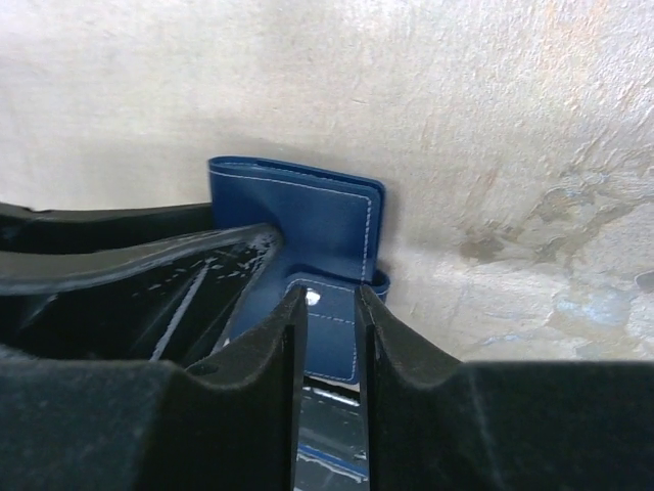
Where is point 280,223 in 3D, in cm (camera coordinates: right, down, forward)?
(-2.2, -1.1, 16.8)

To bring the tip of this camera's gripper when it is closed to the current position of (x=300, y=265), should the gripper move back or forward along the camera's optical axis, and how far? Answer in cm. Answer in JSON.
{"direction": "forward", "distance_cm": 2.6}

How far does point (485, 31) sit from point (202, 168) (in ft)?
0.445

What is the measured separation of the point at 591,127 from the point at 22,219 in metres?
0.188

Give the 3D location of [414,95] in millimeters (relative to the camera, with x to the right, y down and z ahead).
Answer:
(28, -54, 138)

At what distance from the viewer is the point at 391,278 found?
0.591 ft

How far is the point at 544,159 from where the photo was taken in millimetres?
131

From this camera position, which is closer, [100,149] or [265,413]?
[265,413]

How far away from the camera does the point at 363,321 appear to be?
12.2 cm

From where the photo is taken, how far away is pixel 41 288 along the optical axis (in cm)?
10.1

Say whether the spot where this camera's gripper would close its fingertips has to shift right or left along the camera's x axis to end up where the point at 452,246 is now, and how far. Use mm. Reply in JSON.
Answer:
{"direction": "right", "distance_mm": 48}

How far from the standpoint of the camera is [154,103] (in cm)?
18.8

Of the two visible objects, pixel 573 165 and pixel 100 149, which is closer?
pixel 573 165

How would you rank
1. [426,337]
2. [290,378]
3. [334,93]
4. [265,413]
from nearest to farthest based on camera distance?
[265,413]
[290,378]
[334,93]
[426,337]

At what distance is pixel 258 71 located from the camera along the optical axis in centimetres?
15.8

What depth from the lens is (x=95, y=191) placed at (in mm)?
240

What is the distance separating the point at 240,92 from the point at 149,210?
6.2 centimetres

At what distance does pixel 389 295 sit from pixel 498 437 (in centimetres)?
15.3

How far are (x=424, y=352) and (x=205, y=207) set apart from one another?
5.14 inches

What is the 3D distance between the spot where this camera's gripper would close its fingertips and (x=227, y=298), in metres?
0.041

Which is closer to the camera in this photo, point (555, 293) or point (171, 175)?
point (555, 293)

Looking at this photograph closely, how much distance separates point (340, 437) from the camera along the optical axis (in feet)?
0.819

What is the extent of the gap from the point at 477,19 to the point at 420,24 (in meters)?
0.018

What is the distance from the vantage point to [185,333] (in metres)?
0.147

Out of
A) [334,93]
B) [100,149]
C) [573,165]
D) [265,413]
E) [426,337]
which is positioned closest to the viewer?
[265,413]

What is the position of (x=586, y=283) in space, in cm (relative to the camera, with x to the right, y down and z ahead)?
(9.2, 1.2, 14.5)

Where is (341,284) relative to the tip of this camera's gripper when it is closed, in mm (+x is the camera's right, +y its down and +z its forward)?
(5, -1, 23)
